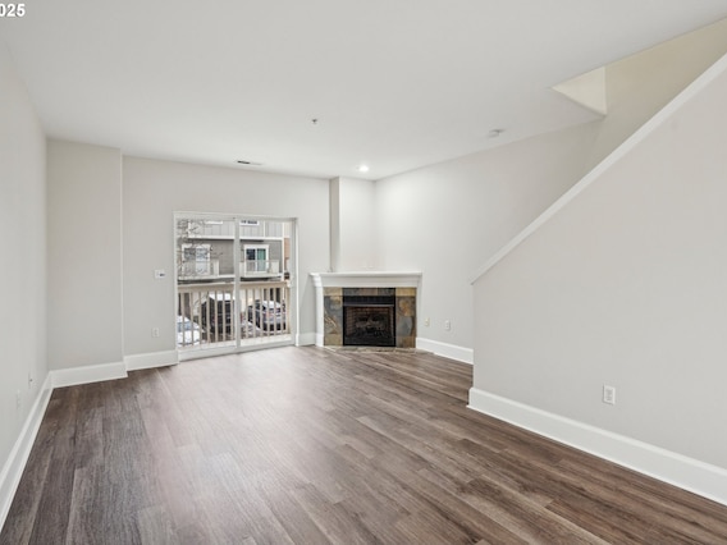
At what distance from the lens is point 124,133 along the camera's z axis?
4.24m

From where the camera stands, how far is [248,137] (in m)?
4.36

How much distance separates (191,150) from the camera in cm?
490

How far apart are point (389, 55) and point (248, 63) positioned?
0.97m

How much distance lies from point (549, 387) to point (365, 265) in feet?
13.5

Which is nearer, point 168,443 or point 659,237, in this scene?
point 659,237

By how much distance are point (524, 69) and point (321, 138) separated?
2.25 meters

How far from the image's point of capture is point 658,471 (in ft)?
7.86

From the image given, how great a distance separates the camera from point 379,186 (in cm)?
674

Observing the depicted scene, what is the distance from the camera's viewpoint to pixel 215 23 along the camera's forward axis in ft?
7.54

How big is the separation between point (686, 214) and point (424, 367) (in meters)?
3.31

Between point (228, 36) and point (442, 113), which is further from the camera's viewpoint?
point (442, 113)

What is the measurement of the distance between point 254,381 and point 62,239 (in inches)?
104

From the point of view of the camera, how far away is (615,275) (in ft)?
8.60

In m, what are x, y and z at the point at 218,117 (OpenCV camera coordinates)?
(-1.36, -1.46, 3.76)

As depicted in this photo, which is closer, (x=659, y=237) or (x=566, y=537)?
(x=566, y=537)

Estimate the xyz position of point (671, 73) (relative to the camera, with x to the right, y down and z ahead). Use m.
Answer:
(2.72, -1.76, 3.41)

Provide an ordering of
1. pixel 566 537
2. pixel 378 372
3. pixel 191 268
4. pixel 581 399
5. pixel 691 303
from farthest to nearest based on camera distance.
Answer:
pixel 191 268, pixel 378 372, pixel 581 399, pixel 691 303, pixel 566 537

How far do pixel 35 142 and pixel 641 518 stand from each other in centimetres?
531

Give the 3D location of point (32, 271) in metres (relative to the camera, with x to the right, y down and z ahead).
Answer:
(-2.87, -0.01, 3.54)

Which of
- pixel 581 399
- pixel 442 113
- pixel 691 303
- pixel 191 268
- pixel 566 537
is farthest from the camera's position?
pixel 191 268

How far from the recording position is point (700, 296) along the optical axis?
2242 mm

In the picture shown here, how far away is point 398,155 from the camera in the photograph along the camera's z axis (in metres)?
5.18
